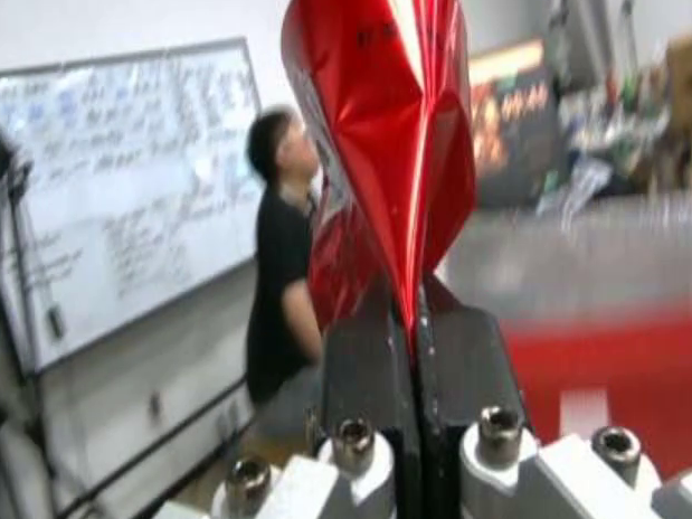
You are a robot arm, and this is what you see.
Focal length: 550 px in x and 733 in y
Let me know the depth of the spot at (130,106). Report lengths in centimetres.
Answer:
265.1
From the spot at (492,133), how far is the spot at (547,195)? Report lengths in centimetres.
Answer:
23.1
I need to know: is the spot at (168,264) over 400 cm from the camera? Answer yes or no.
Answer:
no
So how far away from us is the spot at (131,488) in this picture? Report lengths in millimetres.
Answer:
2702
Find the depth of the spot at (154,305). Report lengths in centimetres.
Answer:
265.2
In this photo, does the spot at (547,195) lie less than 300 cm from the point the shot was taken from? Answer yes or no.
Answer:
yes
